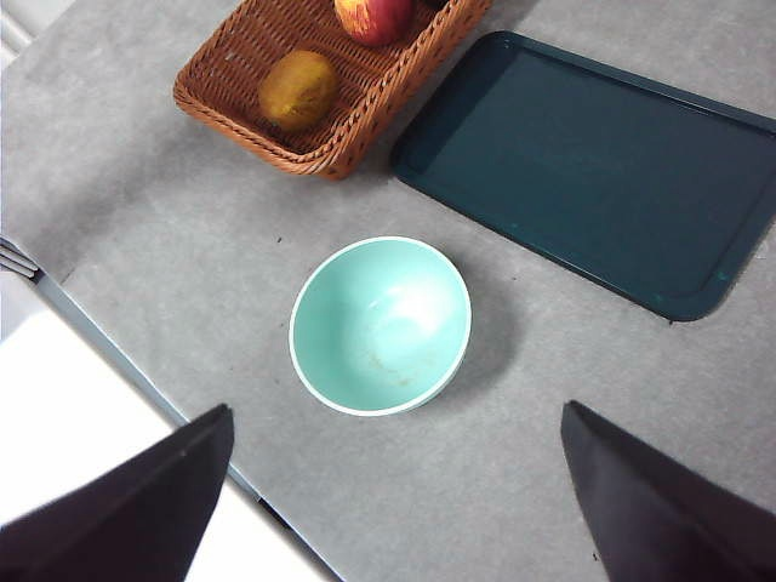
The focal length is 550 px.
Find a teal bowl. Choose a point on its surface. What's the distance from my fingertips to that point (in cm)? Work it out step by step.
Where the fingertips would meet: at (402, 420), depth ≈ 12.3 cm
Teal bowl: at (378, 324), depth ≈ 40.3 cm
Forward = object depth - fingertip depth = 40.3 - 12.3 = 28.0 cm
Right of the fingertips ≈ -1.5 cm
Down from the fingertips ≈ -0.4 cm
Distance = sqrt(forward^2 + right^2 + down^2) = sqrt(28.0^2 + (-1.5)^2 + (-0.4)^2) = 28.0 cm
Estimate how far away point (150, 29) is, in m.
0.624
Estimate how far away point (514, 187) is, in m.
0.417
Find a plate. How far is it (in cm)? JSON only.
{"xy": [583, 158], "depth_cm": 41.0}
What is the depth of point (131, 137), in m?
0.560
